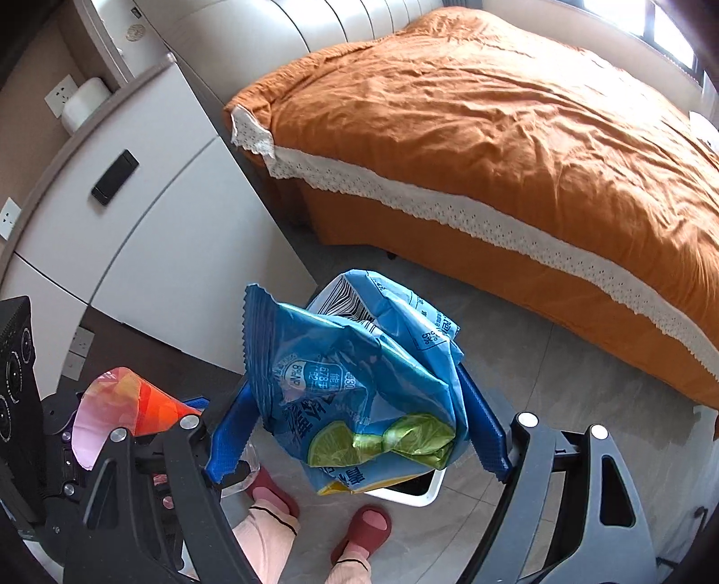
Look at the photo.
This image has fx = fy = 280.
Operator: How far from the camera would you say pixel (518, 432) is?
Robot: Around 6.5cm
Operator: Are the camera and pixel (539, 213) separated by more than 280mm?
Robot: Yes
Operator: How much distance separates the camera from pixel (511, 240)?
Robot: Around 43.6cm
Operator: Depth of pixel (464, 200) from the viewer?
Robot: Around 42.9cm
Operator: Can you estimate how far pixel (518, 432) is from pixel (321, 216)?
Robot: Around 71.7cm
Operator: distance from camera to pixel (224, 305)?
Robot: Around 51.5cm
